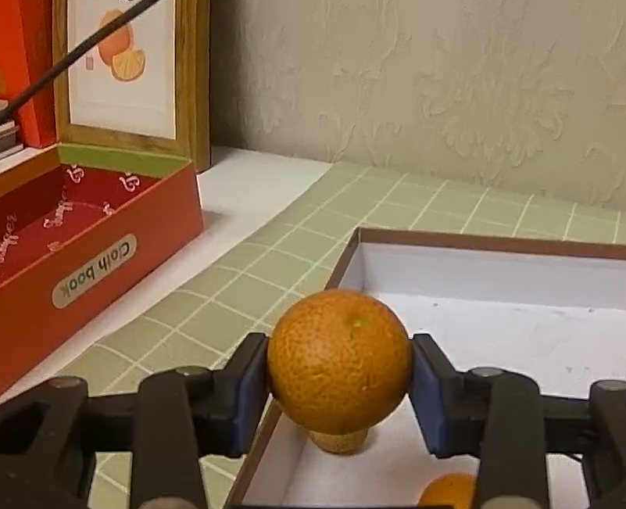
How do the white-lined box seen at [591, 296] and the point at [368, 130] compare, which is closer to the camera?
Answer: The white-lined box seen at [591, 296] is the nearer one.
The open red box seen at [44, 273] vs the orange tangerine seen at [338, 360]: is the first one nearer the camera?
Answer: no
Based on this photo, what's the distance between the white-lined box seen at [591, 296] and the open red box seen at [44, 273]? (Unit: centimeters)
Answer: Approximately 32.8 cm.
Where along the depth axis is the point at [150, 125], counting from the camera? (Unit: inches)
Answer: Around 23.2 in.
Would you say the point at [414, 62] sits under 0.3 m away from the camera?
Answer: no
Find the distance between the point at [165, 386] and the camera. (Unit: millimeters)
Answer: Maybe 101 mm.
